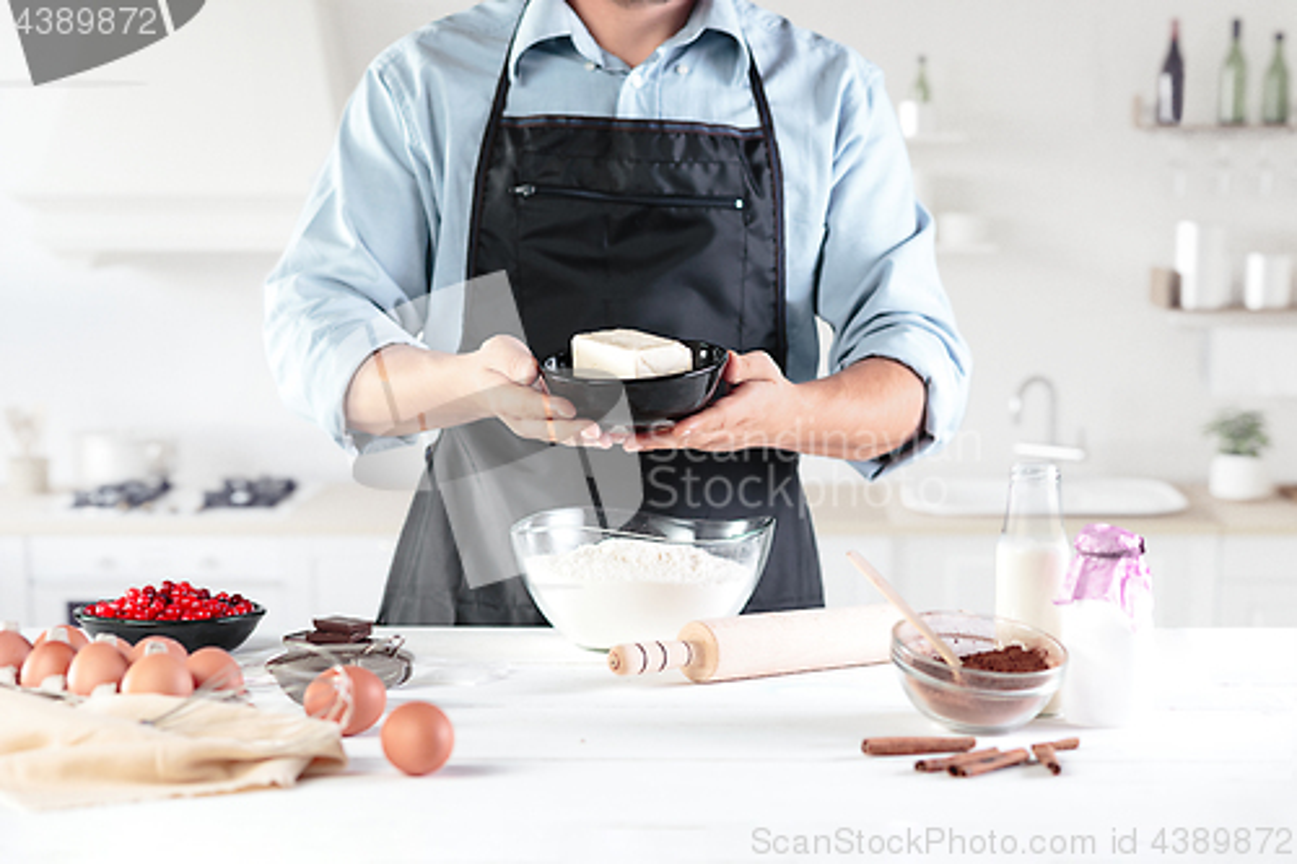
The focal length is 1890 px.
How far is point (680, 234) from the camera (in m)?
1.852
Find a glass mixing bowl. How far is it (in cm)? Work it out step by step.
Position in the image: (636, 572)
Edge pixels: (522, 574), (763, 566)
Span in the image = √((763 − 522)² + (574 − 566)²) = 241 px
True span ≈ 20.3 cm
Depth = focal length × true span / span in the image = 1890 × 20.3 / 241 = 159.2 cm
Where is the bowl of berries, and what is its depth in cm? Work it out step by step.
Position in the image: (175, 616)
Edge pixels: (73, 613), (260, 618)
Span in the image = √((260 − 73)² + (618 − 613)²) = 187 px
True span ≈ 15.6 cm
Depth = focal length × true span / span in the image = 1890 × 15.6 / 187 = 157.7 cm
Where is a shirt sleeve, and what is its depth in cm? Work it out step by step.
Position in the image: (888, 268)
Edge pixels: (857, 60), (924, 450)
Span in the image = √((924 − 857)² + (450 − 60)²) = 396 px
True span ≈ 39.2 cm
Depth = focal length × true span / span in the image = 1890 × 39.2 / 396 = 187.1 cm
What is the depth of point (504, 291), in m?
1.852
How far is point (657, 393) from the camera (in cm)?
156.9
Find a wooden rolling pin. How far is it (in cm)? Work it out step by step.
Position in the image: (766, 644)
Edge pixels: (608, 660), (891, 631)
Span in the image = √((891 − 608)² + (660 − 631)²) = 284 px
True span ≈ 23.1 cm
Depth = focal length × true span / span in the image = 1890 × 23.1 / 284 = 153.7 cm
